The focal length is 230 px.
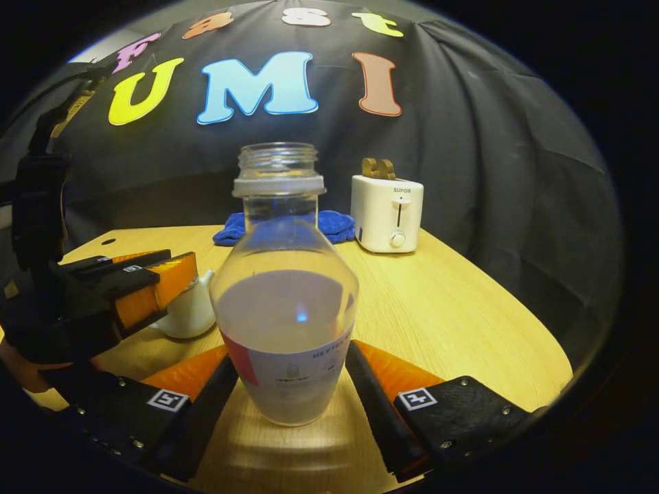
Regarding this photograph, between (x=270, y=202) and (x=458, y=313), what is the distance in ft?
0.984

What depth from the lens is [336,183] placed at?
58.6 centimetres

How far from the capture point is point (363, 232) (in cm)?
43.5

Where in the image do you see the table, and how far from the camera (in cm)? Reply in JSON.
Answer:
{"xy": [449, 309], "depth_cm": 26.6}

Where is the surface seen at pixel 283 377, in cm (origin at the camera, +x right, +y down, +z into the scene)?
(-1.8, 6.6, 7.9)

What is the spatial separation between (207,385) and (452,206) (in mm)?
717

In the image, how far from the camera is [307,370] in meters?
0.081

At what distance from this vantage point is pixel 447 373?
16.4 cm

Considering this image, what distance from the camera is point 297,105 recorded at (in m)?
0.481

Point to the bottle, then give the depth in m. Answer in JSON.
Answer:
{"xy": [283, 322], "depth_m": 0.072}

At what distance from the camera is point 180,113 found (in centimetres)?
42.8

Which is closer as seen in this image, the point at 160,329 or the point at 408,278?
the point at 160,329

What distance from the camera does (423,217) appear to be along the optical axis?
2.060 feet

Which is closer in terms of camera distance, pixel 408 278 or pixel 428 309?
pixel 428 309

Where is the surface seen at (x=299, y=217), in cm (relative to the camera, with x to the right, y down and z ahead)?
(-1.0, -1.2, 7.6)

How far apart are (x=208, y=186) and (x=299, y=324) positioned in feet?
2.031

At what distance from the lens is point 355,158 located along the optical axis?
1.852ft

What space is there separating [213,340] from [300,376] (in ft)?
0.555

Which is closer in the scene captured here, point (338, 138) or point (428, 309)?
point (428, 309)
